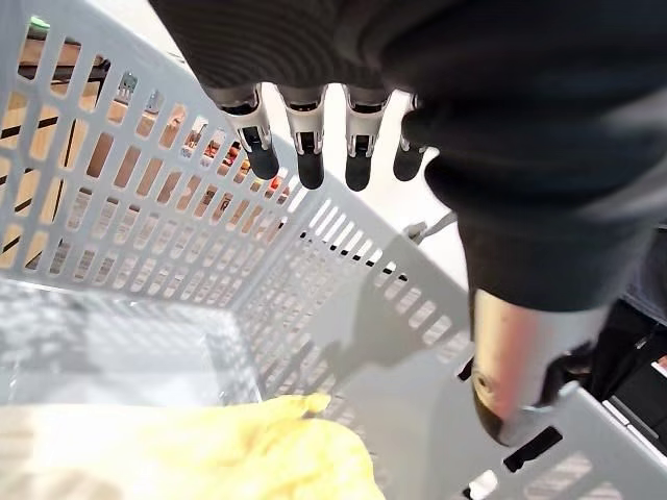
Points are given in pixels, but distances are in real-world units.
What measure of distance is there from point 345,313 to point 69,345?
20.7 centimetres

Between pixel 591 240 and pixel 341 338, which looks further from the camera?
pixel 341 338

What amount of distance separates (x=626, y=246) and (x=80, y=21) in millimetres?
268

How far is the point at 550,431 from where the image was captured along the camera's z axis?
13.3cm

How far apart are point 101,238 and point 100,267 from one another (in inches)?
1.14

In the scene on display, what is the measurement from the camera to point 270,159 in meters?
0.18

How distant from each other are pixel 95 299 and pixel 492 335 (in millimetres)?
310

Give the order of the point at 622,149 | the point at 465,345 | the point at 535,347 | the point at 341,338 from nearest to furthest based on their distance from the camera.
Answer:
the point at 622,149
the point at 535,347
the point at 465,345
the point at 341,338

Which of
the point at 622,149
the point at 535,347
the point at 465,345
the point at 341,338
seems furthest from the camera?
the point at 341,338

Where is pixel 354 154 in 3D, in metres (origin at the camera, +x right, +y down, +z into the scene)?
(0.008, -0.063, 0.190)

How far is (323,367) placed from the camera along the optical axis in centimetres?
25.7

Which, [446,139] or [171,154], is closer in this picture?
[446,139]

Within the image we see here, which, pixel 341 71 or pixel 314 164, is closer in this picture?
pixel 341 71

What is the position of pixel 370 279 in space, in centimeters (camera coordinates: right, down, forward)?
(2.3, 1.6, 24.9)

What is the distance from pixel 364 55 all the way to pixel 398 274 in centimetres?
17.9

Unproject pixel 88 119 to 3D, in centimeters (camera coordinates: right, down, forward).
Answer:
(-16.3, -9.0, 20.2)

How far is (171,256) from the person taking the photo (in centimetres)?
29.2

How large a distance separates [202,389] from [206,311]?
0.09 meters

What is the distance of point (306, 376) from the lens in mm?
266

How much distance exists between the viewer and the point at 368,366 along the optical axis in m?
0.23

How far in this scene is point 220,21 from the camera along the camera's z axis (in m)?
0.06

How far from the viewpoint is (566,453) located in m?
0.13

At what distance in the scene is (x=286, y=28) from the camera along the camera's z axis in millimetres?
62
